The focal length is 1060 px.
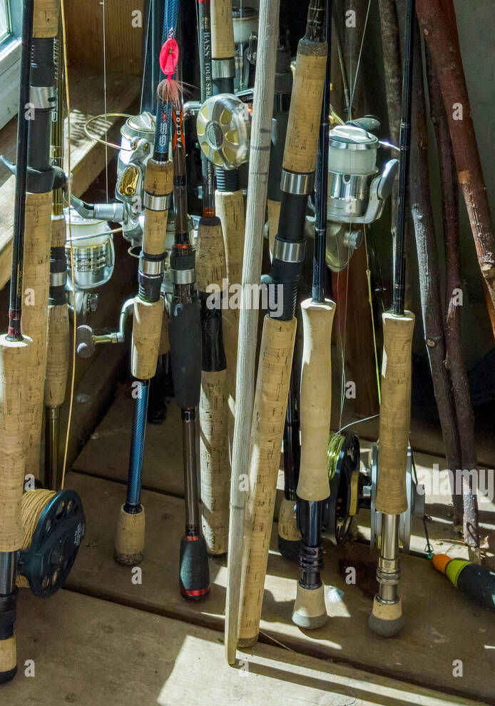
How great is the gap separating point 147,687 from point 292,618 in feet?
1.15

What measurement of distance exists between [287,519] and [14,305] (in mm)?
876

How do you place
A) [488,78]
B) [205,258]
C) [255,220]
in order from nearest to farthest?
[255,220] < [205,258] < [488,78]

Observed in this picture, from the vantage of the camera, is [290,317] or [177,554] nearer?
[290,317]

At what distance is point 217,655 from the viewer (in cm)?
215

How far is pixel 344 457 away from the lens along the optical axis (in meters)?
2.21

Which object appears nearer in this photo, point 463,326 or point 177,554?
point 177,554

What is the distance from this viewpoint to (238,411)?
1912 mm

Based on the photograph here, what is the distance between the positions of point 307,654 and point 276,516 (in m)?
0.44

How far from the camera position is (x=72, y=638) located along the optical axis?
2174mm

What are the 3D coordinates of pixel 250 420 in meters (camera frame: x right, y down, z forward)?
(0.01, 0.12, 1.96)

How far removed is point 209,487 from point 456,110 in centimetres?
97

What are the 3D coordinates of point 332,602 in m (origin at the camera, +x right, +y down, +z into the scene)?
(0.18, 0.54, 2.30)

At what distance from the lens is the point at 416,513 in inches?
89.2

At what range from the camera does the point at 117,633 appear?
2197 millimetres

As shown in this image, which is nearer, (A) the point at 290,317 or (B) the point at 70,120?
(A) the point at 290,317

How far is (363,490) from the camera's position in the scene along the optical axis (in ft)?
7.55

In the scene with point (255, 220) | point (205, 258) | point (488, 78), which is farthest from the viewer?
point (488, 78)

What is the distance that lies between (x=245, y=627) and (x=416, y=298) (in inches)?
45.3

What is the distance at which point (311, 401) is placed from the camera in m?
2.02

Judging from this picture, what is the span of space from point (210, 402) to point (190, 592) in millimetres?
404

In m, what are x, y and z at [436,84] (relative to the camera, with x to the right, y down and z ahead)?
(0.40, -0.57, 2.25)

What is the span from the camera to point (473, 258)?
2872mm
